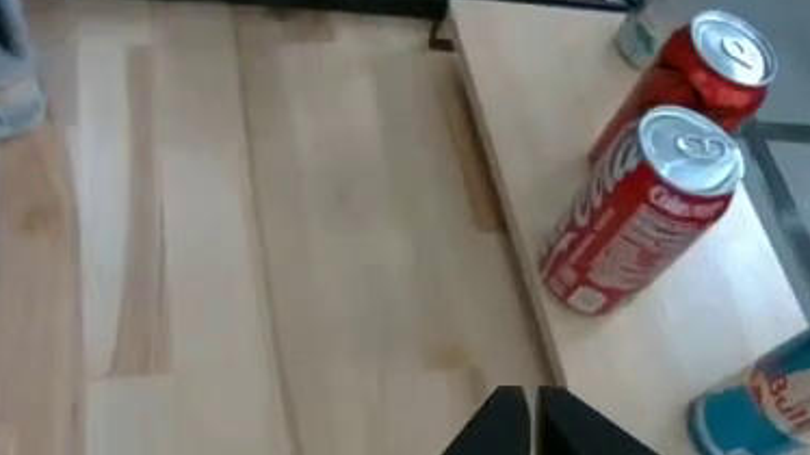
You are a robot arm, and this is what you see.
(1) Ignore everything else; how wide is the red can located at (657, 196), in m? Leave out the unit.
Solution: 0.062
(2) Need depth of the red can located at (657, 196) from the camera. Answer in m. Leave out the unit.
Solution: 0.328
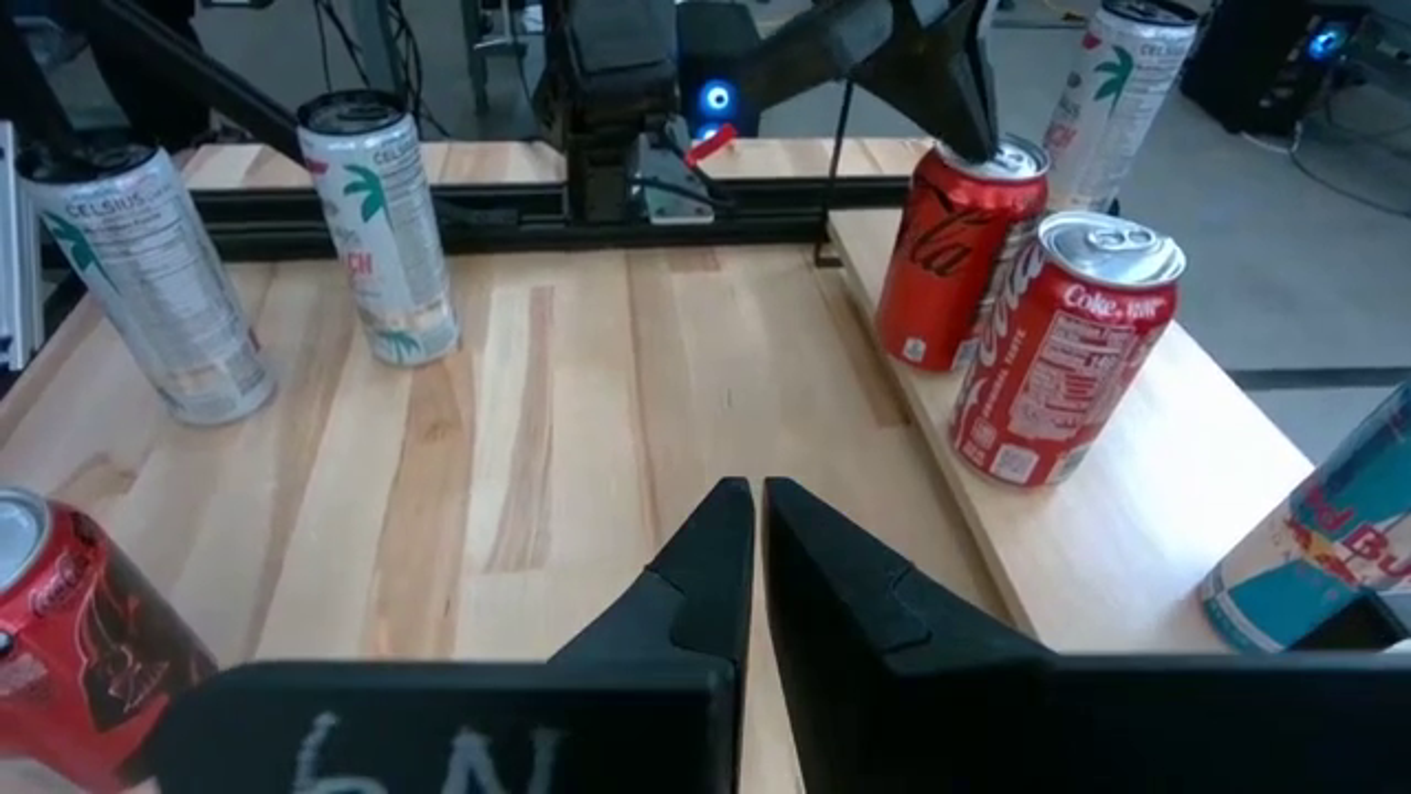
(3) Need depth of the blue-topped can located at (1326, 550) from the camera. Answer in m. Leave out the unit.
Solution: 0.251
